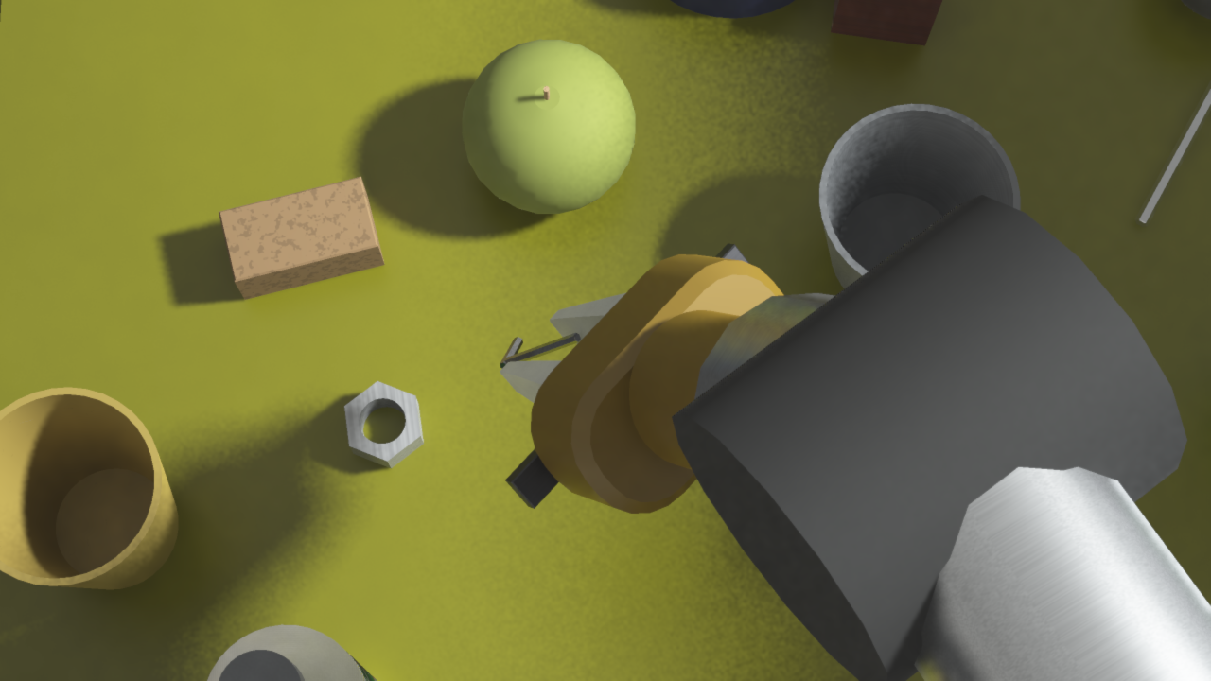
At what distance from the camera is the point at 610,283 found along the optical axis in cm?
96.6

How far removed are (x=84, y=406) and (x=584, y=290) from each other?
0.235m

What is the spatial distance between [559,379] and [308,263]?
0.232 m

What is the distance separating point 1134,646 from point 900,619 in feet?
0.206

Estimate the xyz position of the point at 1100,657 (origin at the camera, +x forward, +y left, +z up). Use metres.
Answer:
(0.549, -0.130, -0.084)

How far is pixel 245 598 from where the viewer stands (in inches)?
36.55

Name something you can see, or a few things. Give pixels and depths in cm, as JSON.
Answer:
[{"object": "nut", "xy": [372, 403], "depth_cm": 93.8}]

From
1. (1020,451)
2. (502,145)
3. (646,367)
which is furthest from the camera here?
(502,145)

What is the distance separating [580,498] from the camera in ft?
3.085

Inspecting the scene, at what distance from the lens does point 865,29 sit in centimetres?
98.9

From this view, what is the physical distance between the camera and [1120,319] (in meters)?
0.577

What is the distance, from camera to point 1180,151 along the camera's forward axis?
3.206 feet

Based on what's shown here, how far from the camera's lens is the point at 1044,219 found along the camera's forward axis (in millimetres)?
975

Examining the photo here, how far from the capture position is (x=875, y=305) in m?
0.594

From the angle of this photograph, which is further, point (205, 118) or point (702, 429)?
point (205, 118)

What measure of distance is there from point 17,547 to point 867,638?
43.8 cm

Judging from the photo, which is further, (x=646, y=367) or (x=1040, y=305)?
(x=646, y=367)

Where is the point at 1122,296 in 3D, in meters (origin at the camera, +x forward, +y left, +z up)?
(0.965, -0.239, 0.020)
